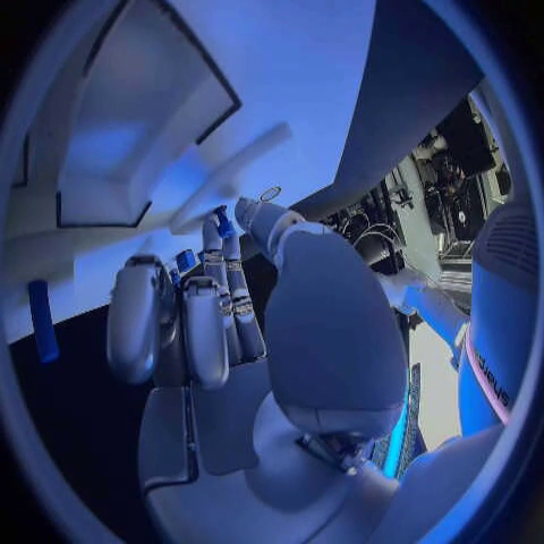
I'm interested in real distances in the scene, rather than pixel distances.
(1) Now find how far point column 263, row 178 is from point column 235, row 145.
Solution: ~0.045 m.
(2) Say the depth of point column 251, row 146.
Solution: ~0.079 m.
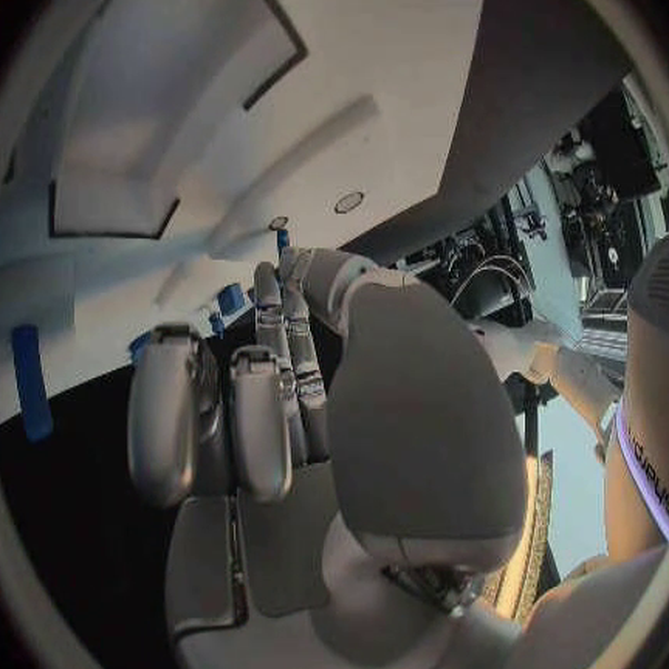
(3) Now find how far point column 158, row 295 is from point column 429, row 126.
Solution: ~0.196 m.
(4) Say the depth of point column 247, row 220.
Solution: ~0.103 m.
